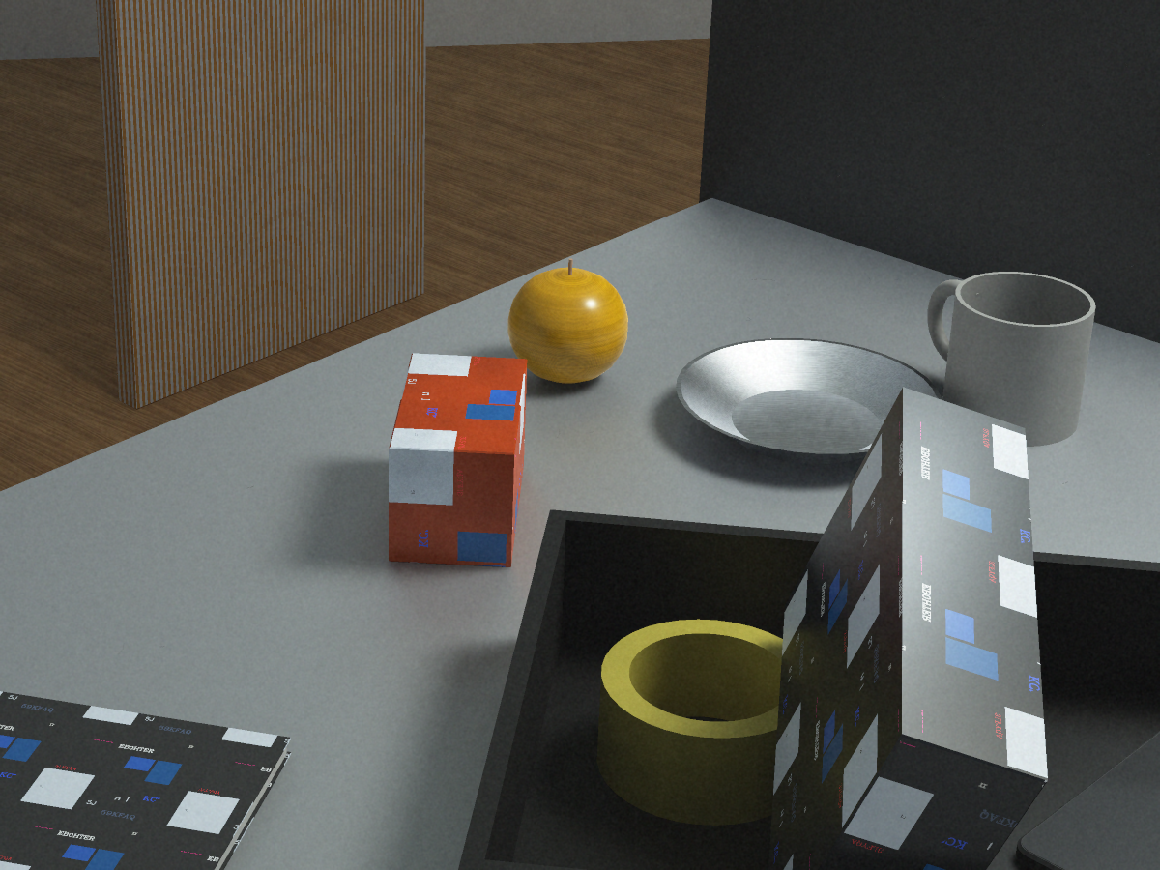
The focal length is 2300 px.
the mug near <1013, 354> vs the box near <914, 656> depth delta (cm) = 51
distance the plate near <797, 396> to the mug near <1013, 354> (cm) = 14
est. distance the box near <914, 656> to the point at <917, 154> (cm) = 82
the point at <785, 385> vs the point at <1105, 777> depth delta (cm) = 39
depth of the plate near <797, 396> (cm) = 146
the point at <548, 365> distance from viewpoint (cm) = 144
